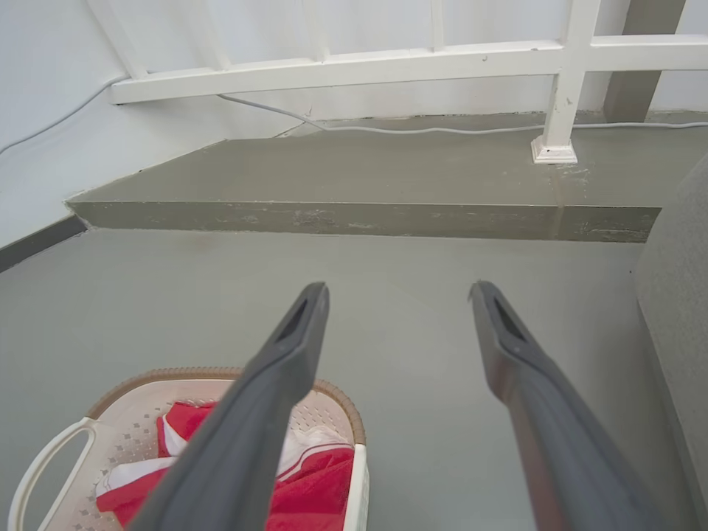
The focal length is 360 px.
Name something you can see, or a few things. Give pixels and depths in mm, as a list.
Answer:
- white railing post (559, 110): 557 mm
- raised concrete step (357, 214): 649 mm
- basket (128, 412): 384 mm

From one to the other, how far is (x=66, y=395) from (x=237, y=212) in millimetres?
394

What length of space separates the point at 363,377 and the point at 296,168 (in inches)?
18.25

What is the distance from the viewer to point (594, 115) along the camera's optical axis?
2.338 ft

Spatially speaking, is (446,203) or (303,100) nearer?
(446,203)

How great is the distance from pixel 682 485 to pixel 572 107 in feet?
1.735

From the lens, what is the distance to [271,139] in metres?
0.883

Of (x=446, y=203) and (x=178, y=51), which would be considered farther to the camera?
(x=178, y=51)

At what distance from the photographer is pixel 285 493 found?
35.0 centimetres

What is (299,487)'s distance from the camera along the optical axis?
35.2 cm

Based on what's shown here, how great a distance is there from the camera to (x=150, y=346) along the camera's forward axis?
1.948 feet

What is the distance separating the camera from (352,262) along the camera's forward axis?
2.079 ft

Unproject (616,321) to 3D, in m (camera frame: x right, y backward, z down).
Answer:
(0.354, -0.455, 0.077)

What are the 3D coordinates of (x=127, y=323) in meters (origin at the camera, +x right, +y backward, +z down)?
(-0.382, -0.644, 0.099)

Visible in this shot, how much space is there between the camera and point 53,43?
0.670 metres

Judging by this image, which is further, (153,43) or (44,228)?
(44,228)

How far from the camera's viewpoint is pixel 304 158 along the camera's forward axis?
0.781 m

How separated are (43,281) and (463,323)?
33.11 inches
